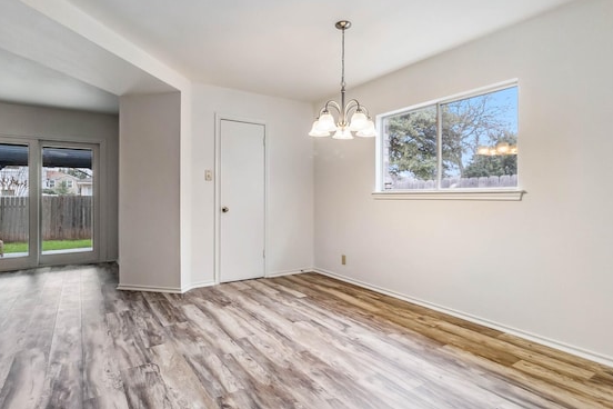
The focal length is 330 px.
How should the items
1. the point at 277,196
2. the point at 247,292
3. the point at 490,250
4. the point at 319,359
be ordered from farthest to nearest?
1. the point at 277,196
2. the point at 247,292
3. the point at 490,250
4. the point at 319,359

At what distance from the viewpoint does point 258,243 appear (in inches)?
175

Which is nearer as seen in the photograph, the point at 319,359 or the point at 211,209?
the point at 319,359

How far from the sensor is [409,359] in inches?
90.1

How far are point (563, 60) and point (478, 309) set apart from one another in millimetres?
2069

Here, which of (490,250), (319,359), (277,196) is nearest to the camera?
(319,359)

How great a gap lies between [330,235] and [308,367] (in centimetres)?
255

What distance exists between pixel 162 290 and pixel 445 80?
3782 mm

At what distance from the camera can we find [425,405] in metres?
1.79

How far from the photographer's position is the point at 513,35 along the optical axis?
2728 mm

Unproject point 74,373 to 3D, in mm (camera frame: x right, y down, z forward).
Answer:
(-1476, 1078, 1999)

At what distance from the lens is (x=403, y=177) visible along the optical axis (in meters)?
3.75

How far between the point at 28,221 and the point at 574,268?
22.1 feet

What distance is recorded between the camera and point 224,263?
4184 millimetres

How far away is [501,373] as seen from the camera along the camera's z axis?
6.96 ft

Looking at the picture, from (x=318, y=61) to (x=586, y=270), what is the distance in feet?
9.34

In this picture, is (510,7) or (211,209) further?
(211,209)

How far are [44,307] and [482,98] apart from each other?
4703mm

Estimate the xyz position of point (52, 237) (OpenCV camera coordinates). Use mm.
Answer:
(-4140, 536, 5128)

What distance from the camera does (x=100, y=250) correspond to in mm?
5423

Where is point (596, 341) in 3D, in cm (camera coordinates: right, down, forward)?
(198, 94, 232)

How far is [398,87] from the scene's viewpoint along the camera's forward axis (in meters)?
3.65

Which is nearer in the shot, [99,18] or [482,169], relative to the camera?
[99,18]
